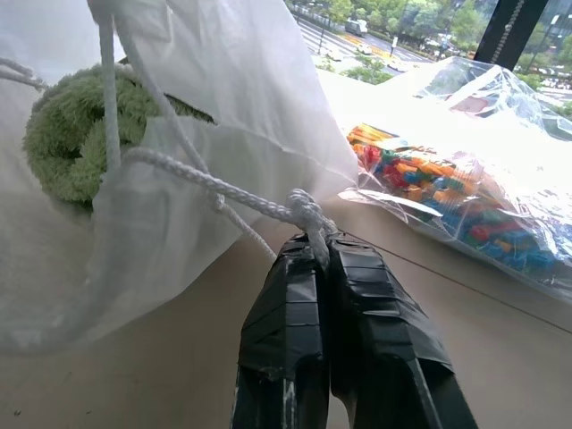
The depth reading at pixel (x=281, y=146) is 6 in.
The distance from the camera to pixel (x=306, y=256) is 3 in.
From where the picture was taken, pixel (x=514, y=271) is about 9 in away.
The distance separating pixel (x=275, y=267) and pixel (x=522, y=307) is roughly 9 in.
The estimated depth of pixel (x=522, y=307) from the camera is 9 in.
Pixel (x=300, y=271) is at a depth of 3 in.
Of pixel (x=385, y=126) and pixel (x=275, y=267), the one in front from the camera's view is pixel (x=275, y=267).
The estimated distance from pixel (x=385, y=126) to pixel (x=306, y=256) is 12 in.
